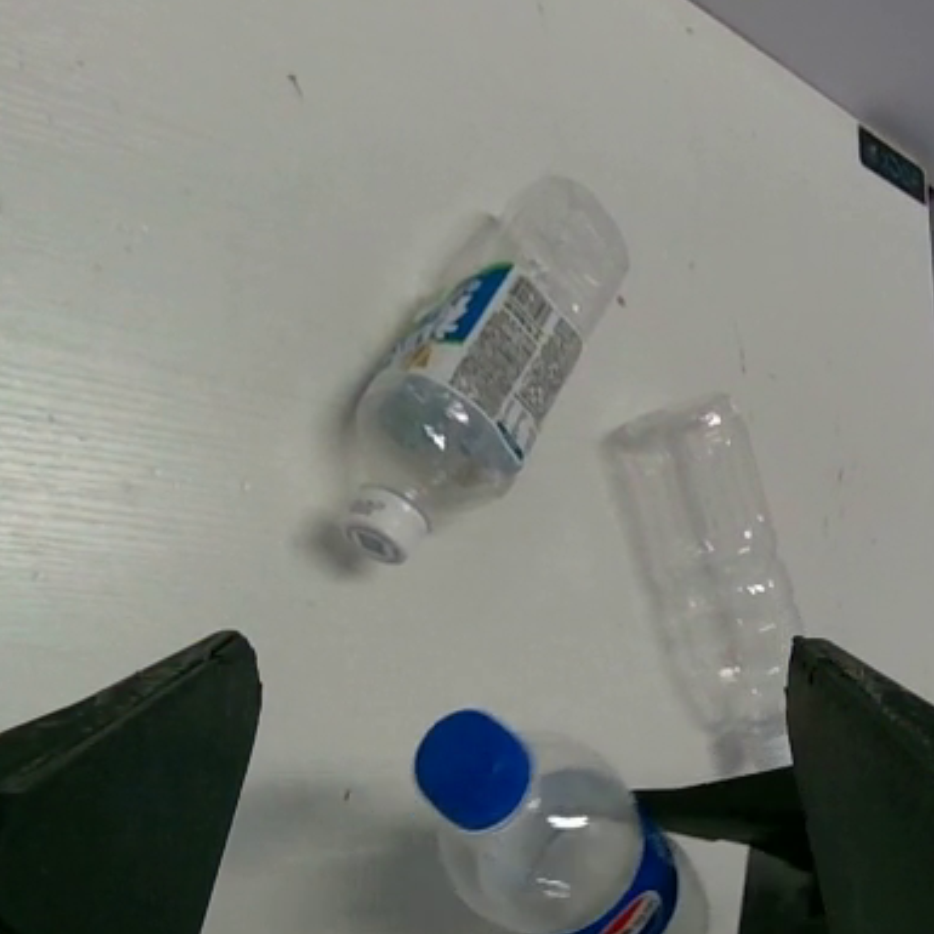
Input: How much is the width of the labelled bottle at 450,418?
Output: 0.066 meters.
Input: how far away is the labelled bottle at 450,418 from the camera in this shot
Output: 0.372 meters.
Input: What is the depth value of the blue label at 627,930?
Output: 0.309 meters.
